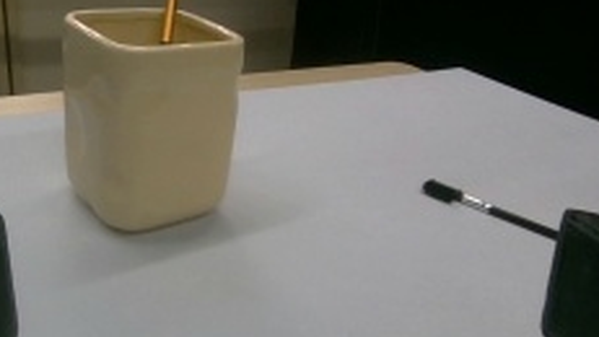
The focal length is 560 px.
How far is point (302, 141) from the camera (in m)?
0.47
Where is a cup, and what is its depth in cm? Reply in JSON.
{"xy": [149, 89], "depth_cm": 27.8}
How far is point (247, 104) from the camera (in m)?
0.53
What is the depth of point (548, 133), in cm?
54.9
